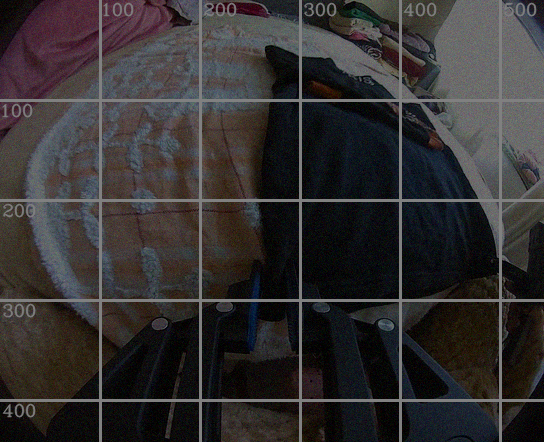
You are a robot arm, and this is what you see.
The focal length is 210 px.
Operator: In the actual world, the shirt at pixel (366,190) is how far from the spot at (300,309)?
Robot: Roughly 13 cm in a straight line.
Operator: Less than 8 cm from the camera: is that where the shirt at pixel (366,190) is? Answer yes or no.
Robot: No.
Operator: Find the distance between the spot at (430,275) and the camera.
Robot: 17 cm.
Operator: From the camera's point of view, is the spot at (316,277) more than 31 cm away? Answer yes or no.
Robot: No.
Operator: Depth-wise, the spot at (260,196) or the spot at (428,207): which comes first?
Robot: It's the spot at (260,196).
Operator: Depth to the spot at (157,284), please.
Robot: 11 cm, roughly.
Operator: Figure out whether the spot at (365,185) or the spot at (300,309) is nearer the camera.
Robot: It's the spot at (300,309).
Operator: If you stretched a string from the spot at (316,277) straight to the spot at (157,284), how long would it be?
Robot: Around 10 cm.
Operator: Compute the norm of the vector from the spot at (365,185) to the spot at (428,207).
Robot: Straight line: 10 cm.
